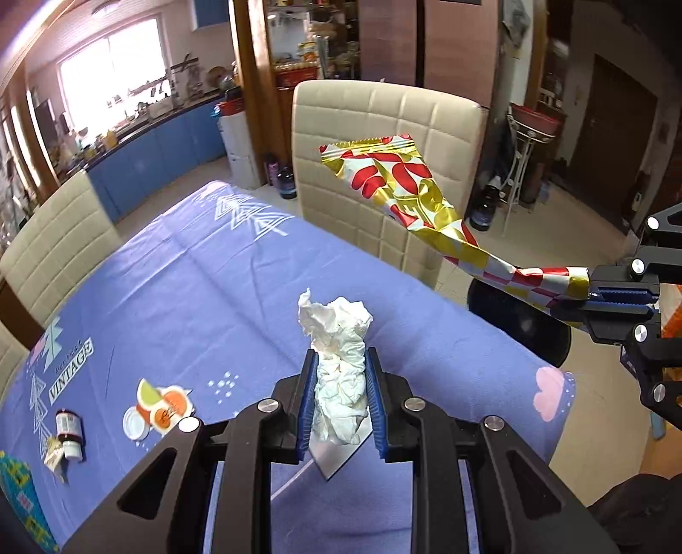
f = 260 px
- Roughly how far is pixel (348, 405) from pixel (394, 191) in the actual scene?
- Approximately 4.3 inches.
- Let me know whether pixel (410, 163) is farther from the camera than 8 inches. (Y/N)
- N
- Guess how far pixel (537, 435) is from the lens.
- Approximately 7.3 inches.
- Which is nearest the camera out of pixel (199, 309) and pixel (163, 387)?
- The closer one is pixel (163, 387).
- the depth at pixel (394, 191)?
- 5.2 inches from the camera.
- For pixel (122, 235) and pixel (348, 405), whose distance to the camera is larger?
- Probably pixel (122, 235).
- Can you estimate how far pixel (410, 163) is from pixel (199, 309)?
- Just about 11.9 inches.
